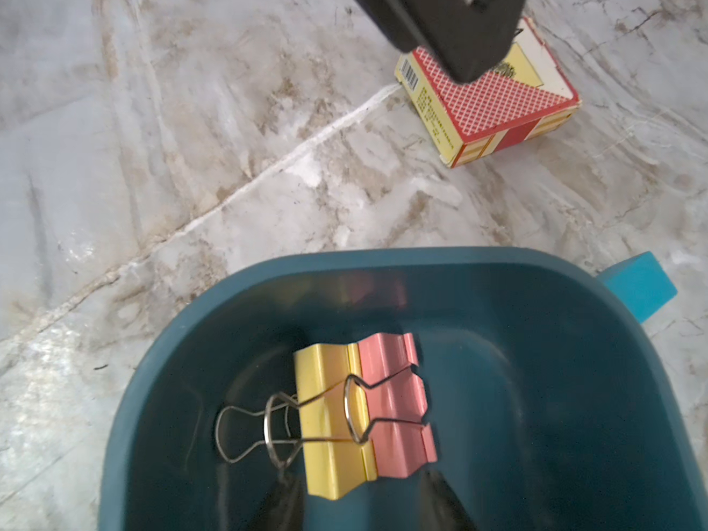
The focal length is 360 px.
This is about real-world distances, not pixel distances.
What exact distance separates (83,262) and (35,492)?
0.082 meters

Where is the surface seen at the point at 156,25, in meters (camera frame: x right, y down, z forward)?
(-0.106, -0.120, 0.203)

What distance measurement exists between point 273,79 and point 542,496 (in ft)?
0.773

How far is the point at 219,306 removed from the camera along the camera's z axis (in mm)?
97

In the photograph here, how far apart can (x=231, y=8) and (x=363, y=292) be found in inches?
7.35

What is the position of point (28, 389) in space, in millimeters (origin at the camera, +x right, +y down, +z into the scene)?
(-123, 44, 138)

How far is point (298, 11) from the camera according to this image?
0.741 ft

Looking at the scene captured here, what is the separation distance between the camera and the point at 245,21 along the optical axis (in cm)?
21.5

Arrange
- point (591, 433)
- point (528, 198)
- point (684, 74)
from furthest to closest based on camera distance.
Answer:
1. point (684, 74)
2. point (528, 198)
3. point (591, 433)

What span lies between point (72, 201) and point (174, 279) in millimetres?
56

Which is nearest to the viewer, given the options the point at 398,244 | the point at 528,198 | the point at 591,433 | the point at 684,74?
the point at 591,433

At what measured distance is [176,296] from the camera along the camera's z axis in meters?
0.159

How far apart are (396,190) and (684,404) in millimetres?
191

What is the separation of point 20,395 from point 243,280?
11.0cm

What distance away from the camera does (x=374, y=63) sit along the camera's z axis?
22.4 centimetres

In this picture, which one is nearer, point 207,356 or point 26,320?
point 207,356

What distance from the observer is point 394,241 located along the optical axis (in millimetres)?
188

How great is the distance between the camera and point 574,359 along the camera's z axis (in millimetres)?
141

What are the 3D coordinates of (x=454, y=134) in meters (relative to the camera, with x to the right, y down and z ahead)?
(0.054, -0.064, 0.194)

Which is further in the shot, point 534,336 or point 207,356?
point 534,336

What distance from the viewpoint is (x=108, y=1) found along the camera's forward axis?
0.662ft

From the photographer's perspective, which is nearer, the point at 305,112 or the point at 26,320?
the point at 26,320

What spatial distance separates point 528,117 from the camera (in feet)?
0.677
